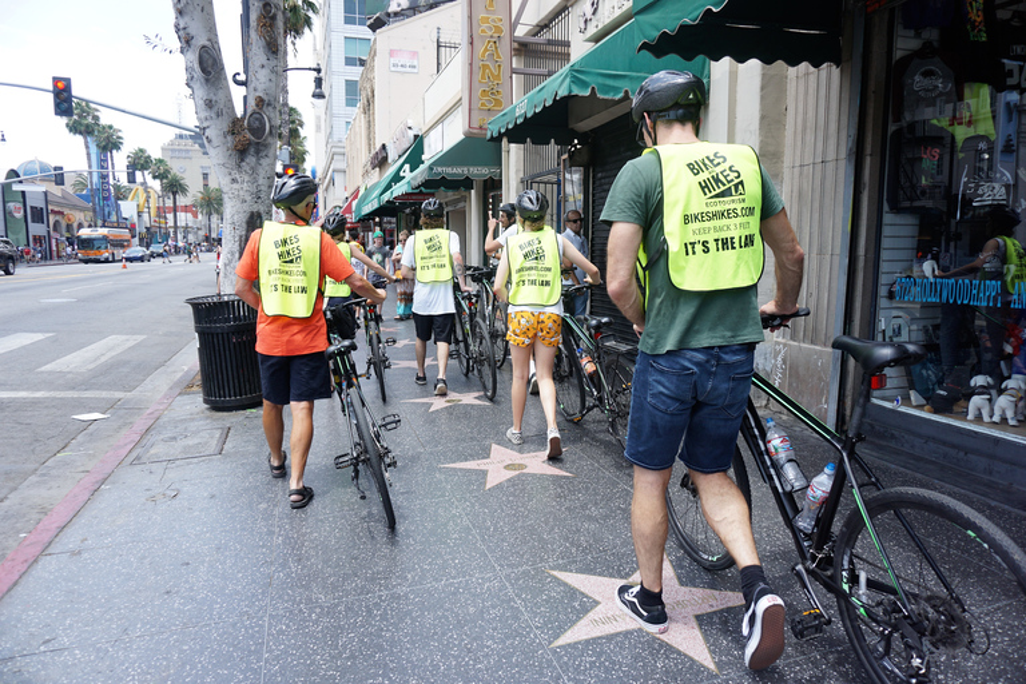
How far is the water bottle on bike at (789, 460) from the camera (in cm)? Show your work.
Edge pixels: (767, 418), (799, 491)
Real span ~ 30.3 cm
Apparent span = sqrt((799 - 767)**2 + (491 - 418)**2) = 80 px
Focal length ~ 690 px
Depth = focal length * real span / apparent span = 690 * 30.3 / 80 = 261.3 cm
